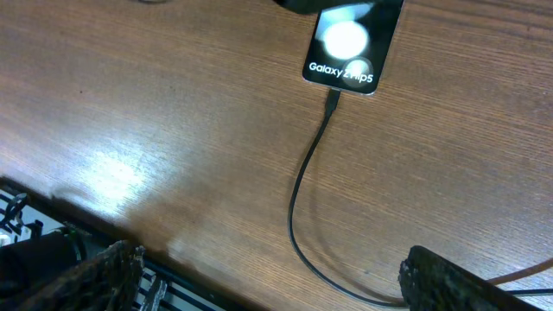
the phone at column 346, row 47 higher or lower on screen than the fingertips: higher
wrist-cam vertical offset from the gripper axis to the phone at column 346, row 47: 0.05 m up
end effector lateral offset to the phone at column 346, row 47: 0.06 m right
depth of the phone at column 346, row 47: 0.26 m
